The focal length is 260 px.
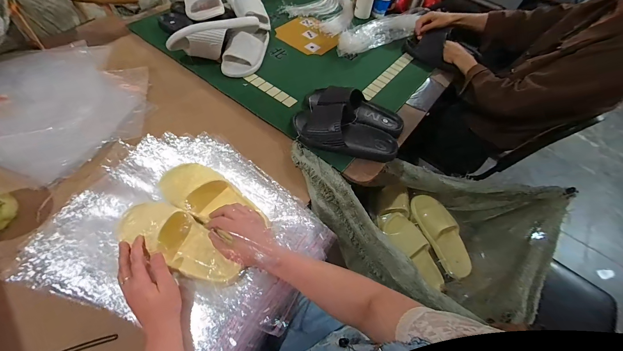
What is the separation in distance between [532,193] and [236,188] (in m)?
0.750

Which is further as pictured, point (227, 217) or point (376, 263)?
point (376, 263)

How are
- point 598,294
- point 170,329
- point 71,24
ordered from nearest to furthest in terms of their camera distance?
1. point 170,329
2. point 598,294
3. point 71,24

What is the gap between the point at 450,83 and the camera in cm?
88.2

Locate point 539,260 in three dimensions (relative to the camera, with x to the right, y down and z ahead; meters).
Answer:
(0.541, 0.202, 0.622)

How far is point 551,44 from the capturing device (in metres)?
0.730

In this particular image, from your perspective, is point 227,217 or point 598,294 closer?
point 227,217

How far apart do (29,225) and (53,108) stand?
32.1cm

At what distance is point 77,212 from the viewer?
49.0cm

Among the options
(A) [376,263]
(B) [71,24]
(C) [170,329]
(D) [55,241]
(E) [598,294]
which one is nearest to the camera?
(C) [170,329]

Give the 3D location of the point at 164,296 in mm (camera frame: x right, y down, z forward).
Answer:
(-230, 189, 410)

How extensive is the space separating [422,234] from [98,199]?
797 mm

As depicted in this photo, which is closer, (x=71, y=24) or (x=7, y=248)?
(x=7, y=248)

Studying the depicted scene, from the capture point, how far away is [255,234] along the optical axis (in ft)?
1.560

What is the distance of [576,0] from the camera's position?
1.489m

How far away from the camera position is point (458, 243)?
31.10 inches

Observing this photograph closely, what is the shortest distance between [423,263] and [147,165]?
2.525 feet

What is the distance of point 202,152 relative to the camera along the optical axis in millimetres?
603

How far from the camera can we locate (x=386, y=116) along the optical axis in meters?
0.727

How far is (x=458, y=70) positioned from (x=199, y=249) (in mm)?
939

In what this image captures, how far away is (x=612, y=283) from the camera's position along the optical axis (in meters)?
1.247

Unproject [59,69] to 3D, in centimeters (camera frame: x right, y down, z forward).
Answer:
(-66.6, -28.0, 69.4)

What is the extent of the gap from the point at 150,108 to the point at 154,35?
35.5cm
